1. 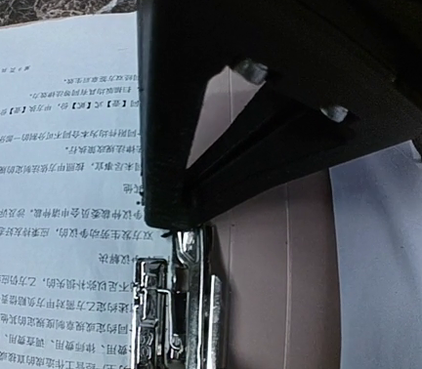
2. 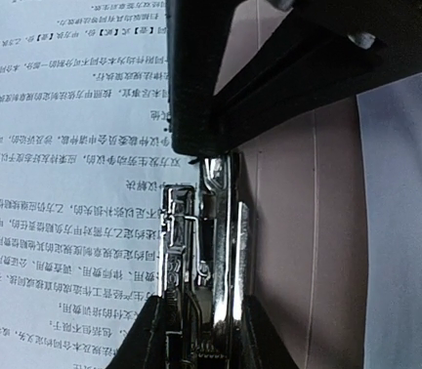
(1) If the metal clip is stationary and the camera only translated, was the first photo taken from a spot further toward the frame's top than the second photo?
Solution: yes
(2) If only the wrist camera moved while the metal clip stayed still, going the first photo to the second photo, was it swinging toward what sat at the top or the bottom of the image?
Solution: the bottom
